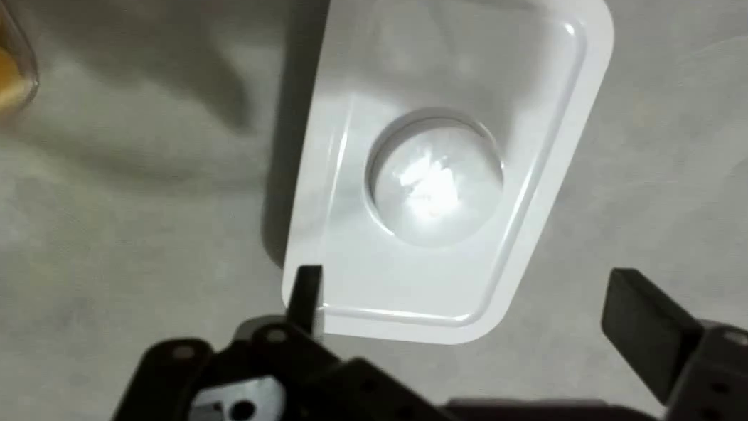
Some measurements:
How wide should I open the fingers to get around the button?
(1) 5 centimetres
(2) 11 centimetres
(3) 54 centimetres
(4) 25 centimetres
=> (1)
checking depth order, the lid or the button nearer the camera?
(1) the button
(2) the lid
=> (1)
